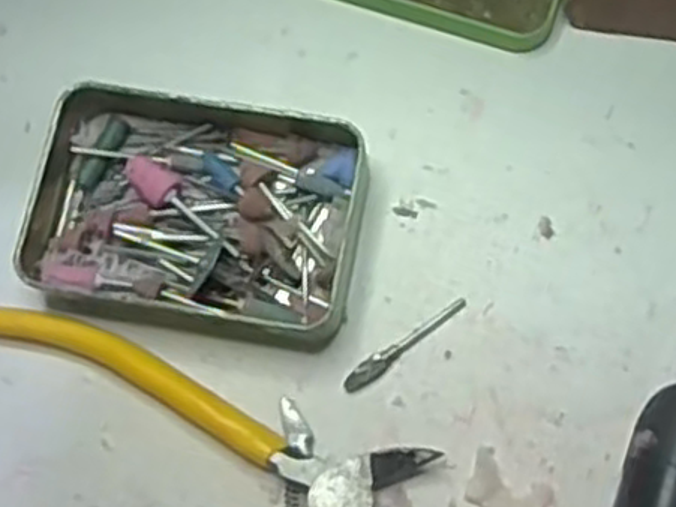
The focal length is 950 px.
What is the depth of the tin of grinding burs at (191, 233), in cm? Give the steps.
Endpoints: (29, 192), (358, 246)
Real size: about 10.2 cm
Apparent size = sqrt((358 - 29)^2 + (246 - 192)^2) = 333 px
Distance = focal length * real size / apparent size = 950 * 10.2 / 333 = 29.1 cm
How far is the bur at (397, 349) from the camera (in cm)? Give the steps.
Endpoints: (344, 388), (465, 300)
Real size: about 4.5 cm
Apparent size = sqrt((465 - 344)^2 + (388 - 300)^2) = 150 px
Distance = focal length * real size / apparent size = 950 * 4.5 / 150 = 28.5 cm
